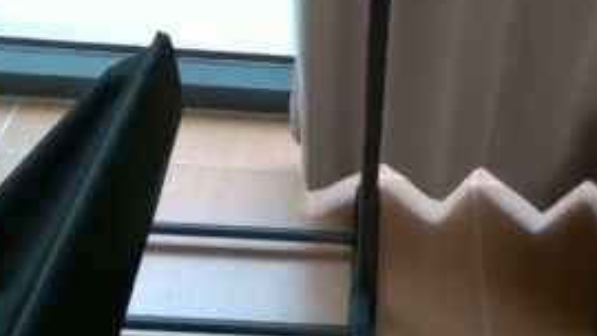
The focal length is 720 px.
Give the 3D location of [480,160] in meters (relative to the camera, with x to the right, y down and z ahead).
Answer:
(0.289, -0.012, 1.100)

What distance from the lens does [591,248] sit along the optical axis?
4.064ft

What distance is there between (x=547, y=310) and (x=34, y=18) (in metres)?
1.18

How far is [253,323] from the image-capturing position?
1.16 metres

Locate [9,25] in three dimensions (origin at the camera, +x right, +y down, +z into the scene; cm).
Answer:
(-60.1, -30.4, 156.8)

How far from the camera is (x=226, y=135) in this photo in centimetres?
147.4

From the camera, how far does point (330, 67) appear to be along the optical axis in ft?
3.26

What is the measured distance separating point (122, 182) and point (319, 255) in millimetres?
1121

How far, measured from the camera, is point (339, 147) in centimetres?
111.7

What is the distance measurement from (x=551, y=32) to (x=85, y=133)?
834mm

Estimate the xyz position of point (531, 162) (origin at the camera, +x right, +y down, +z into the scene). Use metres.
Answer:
(0.361, -0.008, 1.070)

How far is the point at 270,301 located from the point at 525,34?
0.60m

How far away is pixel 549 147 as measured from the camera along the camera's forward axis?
1.04 metres

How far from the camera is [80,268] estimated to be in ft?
0.45

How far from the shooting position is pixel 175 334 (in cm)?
117.1

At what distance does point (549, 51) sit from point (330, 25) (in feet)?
0.96

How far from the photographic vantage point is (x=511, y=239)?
1.25 m
